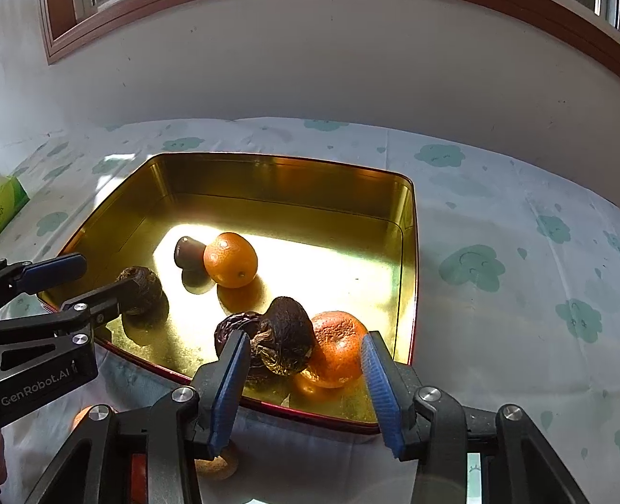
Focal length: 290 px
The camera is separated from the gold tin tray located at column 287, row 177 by 23.8 cm.
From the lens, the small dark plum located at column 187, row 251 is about 19.9 cm away.
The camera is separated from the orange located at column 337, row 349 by 13.6 cm.
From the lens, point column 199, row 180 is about 26.0 cm away.
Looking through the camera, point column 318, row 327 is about 14.4 cm away.
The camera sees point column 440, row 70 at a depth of 38.4 cm.
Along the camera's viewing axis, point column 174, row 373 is 10.7 cm out.
